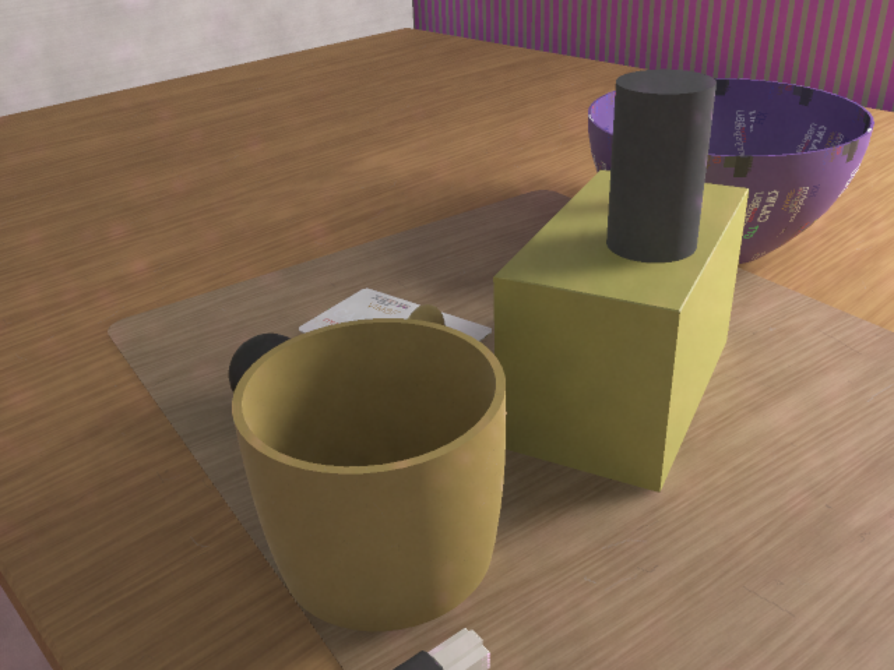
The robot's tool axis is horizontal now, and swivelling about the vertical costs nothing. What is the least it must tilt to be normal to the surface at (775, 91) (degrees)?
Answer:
~3°
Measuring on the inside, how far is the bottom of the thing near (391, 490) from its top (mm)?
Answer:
~60 mm
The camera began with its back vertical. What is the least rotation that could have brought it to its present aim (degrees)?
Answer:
~31°
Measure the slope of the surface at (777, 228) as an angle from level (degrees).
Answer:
~59°
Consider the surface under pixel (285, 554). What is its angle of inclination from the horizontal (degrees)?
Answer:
~84°
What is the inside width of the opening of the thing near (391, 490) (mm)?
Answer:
~79 mm
